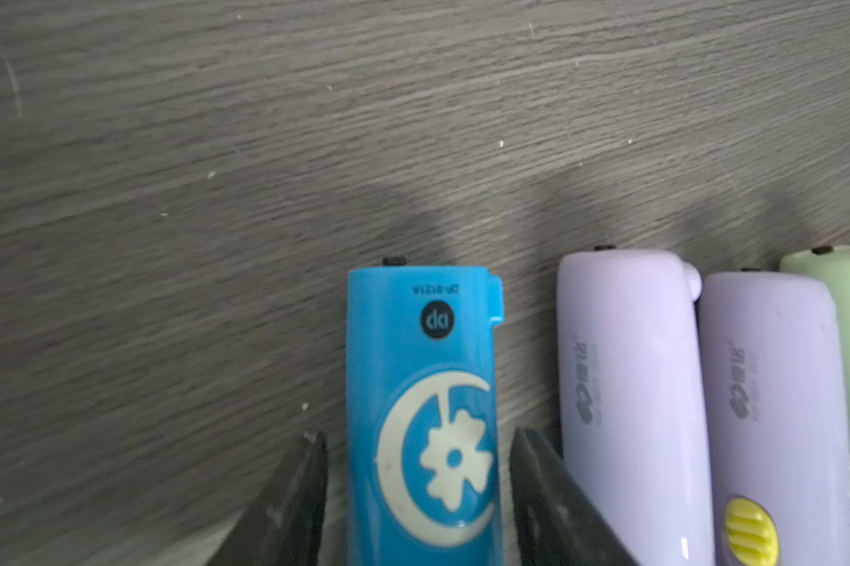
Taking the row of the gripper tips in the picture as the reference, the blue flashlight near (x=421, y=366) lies above it.
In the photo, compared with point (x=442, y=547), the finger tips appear higher.
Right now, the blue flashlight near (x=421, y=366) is 1.1in from the gripper tips.
